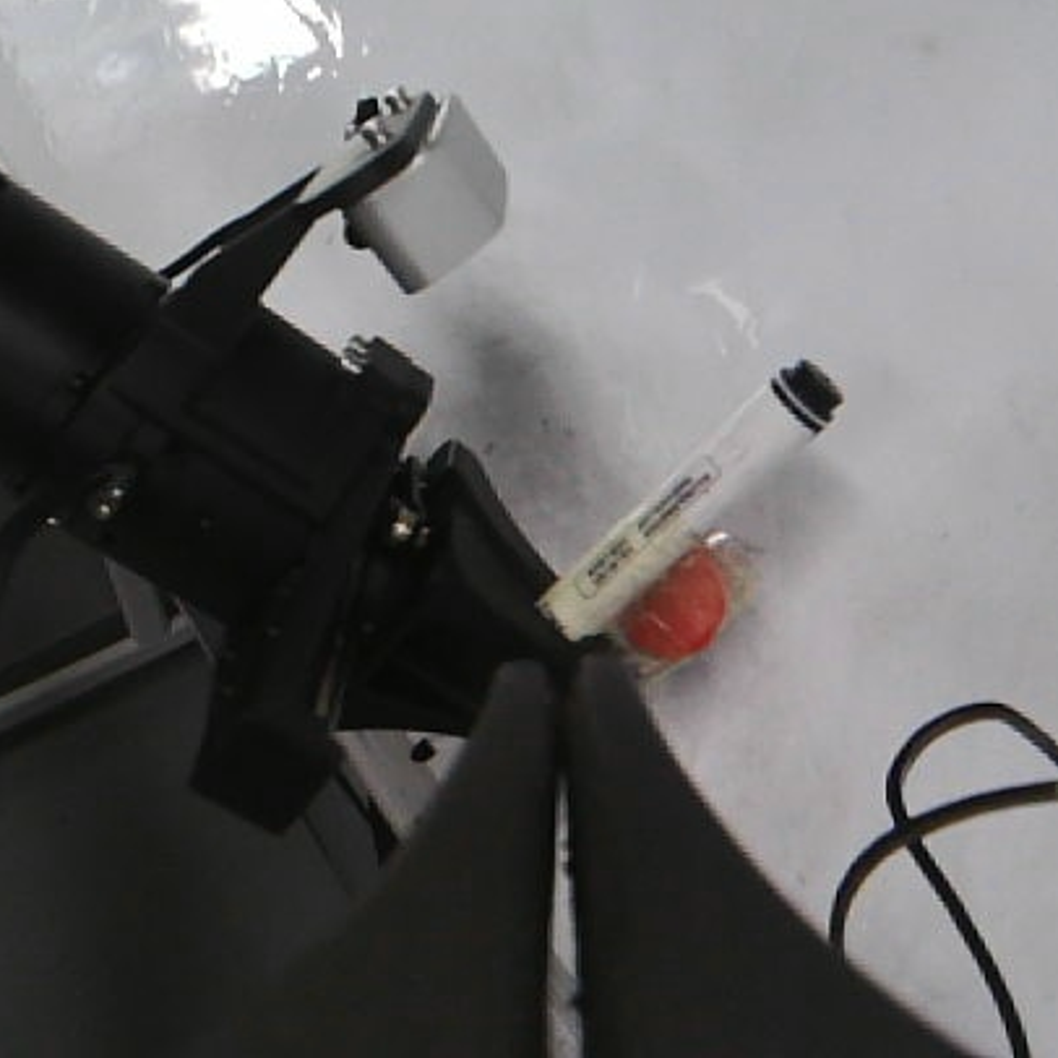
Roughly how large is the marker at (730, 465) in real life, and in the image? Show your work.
Real size ≈ 8.1 cm
Edge pixels: (558, 627), (824, 377)
Size in pixels = √((824 - 558)² + (627 - 377)²) = 365 px
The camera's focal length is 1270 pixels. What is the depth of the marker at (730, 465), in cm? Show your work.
Depth = focal length × real size / size in pixels = 1270 × 8.1 / 365 = 28.2 cm
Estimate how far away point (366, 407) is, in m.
0.26
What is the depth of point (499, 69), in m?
0.41
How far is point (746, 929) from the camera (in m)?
0.07
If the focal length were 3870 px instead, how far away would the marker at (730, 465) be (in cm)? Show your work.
Depth = focal length × real size / size in pixels = 3870 × 8.1 / 365 = 85.9 cm
